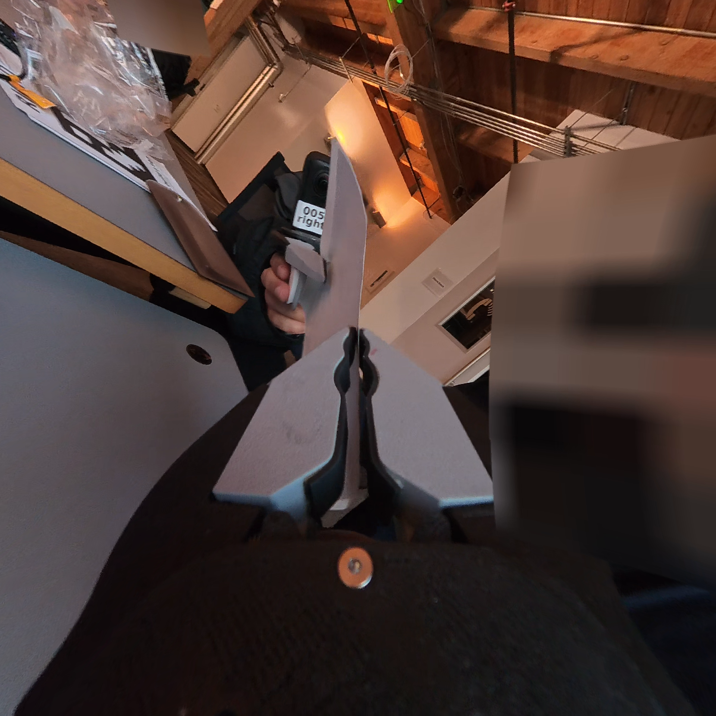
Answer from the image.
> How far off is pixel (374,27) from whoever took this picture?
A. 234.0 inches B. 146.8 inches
B
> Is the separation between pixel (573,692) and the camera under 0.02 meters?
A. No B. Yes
A
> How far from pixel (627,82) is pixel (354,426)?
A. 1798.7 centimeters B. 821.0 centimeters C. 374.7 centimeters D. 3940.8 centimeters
C
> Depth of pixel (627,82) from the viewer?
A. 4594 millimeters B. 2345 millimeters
B
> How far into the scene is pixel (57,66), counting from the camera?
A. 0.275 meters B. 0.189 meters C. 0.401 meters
C
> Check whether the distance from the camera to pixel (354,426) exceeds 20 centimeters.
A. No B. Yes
A
